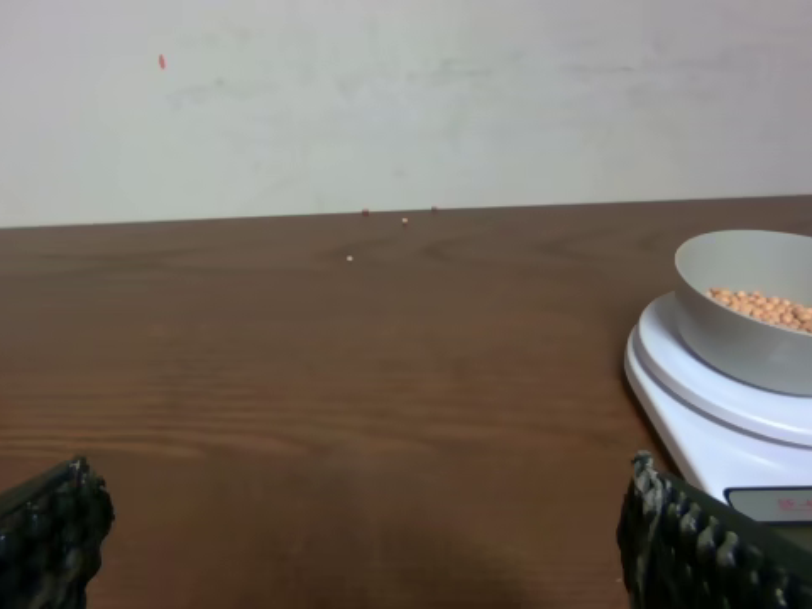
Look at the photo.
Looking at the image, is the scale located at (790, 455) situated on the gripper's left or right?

Right.

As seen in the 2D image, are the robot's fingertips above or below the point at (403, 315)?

Below.

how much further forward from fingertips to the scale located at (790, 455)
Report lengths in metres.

Approximately 0.139 m.

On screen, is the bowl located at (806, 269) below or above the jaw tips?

Above.

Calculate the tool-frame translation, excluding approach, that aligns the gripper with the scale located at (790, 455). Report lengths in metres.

0.209 m right, 0.113 m down.

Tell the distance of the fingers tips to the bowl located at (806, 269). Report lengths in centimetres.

Approximately 36.3 cm.

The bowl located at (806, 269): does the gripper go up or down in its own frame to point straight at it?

Down.

